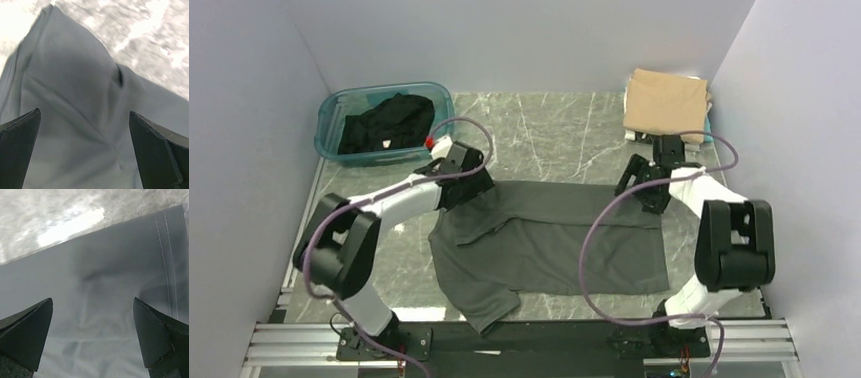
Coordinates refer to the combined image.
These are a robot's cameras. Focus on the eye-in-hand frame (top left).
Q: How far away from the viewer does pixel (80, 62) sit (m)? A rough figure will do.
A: 0.18 m
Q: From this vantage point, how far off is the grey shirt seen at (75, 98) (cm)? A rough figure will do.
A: 19 cm
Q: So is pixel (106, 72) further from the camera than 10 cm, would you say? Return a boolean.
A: True
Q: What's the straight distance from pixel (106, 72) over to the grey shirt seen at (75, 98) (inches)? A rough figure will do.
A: 2 in
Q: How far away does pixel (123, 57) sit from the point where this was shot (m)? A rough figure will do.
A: 0.19 m
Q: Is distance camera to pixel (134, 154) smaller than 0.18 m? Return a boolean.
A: False
